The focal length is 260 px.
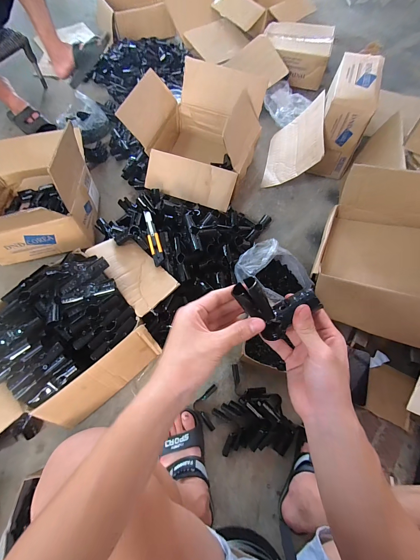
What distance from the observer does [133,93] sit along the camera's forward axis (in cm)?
85.0

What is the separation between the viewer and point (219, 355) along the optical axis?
0.265m

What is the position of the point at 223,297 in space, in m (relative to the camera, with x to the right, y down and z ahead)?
(0.017, 0.022, 0.322)

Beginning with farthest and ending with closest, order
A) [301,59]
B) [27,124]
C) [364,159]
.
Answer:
[301,59] → [27,124] → [364,159]

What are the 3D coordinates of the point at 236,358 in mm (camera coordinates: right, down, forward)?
(76, 228, 750)

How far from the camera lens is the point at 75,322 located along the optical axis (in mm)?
618

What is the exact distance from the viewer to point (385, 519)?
25.4 cm

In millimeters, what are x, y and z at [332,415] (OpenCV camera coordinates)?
(131, 145, 275)

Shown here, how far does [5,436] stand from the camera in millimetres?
653

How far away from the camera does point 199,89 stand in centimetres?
95.7

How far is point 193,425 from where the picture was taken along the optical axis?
656 millimetres

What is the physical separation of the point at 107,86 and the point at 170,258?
1.102 metres

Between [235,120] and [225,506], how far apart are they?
1087mm

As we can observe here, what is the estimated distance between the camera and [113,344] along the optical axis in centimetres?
63.3

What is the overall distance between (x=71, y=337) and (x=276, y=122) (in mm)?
1193

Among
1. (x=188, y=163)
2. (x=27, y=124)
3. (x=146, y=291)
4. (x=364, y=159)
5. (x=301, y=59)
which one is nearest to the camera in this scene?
(x=146, y=291)

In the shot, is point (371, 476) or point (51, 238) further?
point (51, 238)

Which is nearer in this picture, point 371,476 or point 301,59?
point 371,476

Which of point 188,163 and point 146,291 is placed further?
point 188,163

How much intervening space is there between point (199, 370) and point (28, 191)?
106.4cm

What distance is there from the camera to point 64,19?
1.633m

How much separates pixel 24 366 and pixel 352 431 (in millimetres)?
638

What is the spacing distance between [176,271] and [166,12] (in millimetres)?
1633
